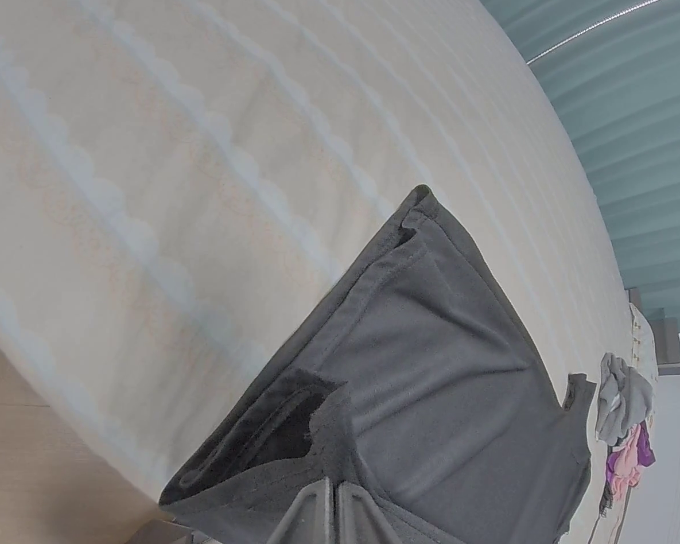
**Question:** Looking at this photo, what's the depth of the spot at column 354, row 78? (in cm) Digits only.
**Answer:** 26.4

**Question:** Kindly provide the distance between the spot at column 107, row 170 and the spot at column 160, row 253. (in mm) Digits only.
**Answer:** 57

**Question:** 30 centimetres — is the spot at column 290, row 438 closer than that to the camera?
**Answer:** Yep

